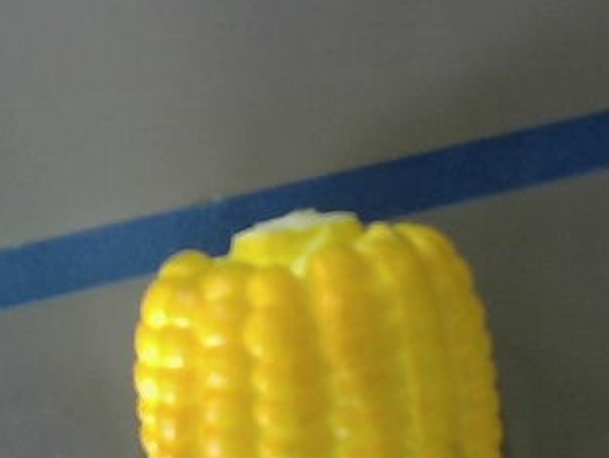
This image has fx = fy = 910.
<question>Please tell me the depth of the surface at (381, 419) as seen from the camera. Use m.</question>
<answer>About 0.121 m.</answer>
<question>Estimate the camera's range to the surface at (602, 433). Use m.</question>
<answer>About 0.165 m.</answer>
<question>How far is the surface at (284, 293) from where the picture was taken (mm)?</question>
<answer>About 122 mm.</answer>
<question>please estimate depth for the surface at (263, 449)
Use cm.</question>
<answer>About 12.0 cm.</answer>
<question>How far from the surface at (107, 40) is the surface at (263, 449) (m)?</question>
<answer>About 0.074 m.</answer>
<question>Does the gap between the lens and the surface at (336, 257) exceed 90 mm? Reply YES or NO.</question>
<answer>YES.</answer>
